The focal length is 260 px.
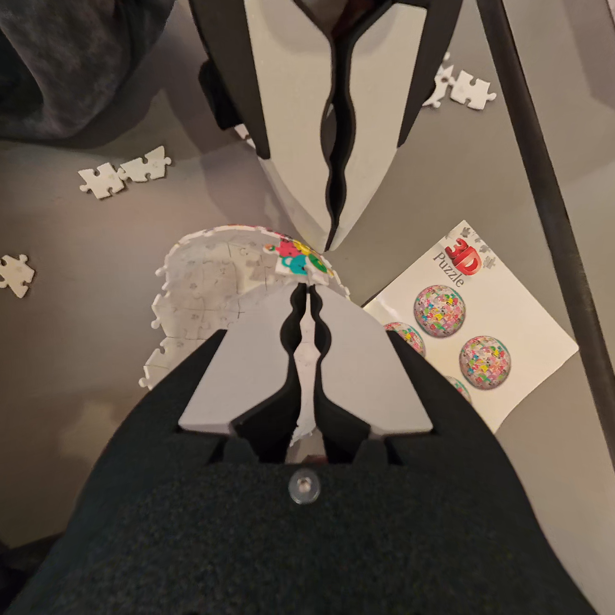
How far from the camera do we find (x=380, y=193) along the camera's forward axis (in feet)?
0.747

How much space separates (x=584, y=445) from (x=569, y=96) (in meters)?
0.304

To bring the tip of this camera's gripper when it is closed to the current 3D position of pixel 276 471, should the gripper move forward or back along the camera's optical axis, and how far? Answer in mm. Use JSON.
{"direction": "back", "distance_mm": 92}

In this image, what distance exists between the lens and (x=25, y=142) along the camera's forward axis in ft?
0.750

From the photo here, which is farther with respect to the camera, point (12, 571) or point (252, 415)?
point (12, 571)

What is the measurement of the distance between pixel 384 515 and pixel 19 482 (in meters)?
0.335

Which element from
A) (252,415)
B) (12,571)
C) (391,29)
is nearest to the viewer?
(252,415)

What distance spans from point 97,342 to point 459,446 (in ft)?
0.899

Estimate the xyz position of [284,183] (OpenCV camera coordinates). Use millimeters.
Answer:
(-9, -51, 105)

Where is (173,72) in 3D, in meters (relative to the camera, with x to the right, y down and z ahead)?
(-0.119, -0.210, 0.230)

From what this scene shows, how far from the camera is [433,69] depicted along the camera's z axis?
0.099 meters

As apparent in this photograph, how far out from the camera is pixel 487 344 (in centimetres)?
22.4

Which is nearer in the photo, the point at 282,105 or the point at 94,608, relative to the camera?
the point at 94,608

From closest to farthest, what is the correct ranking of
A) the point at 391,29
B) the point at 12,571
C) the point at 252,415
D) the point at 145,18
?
the point at 252,415 < the point at 391,29 < the point at 145,18 < the point at 12,571

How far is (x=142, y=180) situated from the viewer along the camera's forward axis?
227mm

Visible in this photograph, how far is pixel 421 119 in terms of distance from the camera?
0.750ft

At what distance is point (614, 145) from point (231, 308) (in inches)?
14.17

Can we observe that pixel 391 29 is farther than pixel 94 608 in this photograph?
Yes

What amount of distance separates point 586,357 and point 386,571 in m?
0.293

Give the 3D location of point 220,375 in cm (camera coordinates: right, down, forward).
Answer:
(-2.6, 2.0, 7.6)

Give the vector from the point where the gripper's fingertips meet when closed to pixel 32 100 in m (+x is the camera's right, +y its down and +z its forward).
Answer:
(-0.222, -0.158, 0.066)

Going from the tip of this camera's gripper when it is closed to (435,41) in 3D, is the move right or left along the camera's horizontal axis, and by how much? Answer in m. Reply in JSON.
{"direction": "right", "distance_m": 0.047}

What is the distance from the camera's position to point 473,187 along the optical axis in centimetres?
22.7

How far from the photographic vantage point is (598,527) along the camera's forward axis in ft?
0.717

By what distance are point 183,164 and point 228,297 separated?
0.133m

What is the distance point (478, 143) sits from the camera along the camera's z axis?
22.8 cm

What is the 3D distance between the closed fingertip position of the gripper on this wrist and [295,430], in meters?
0.109
